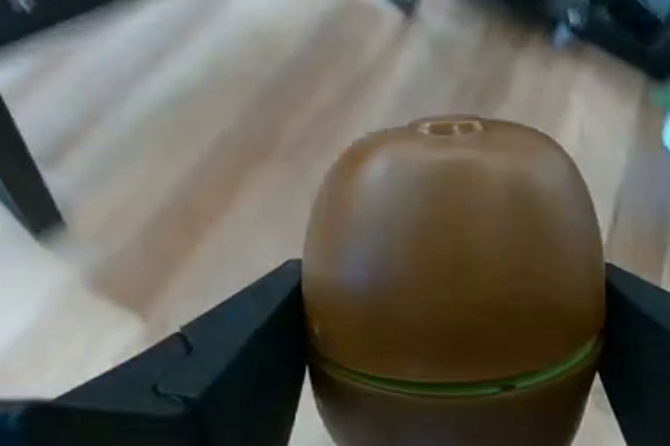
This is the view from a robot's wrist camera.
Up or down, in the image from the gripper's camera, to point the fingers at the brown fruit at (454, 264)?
up
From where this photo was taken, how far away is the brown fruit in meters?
0.078m
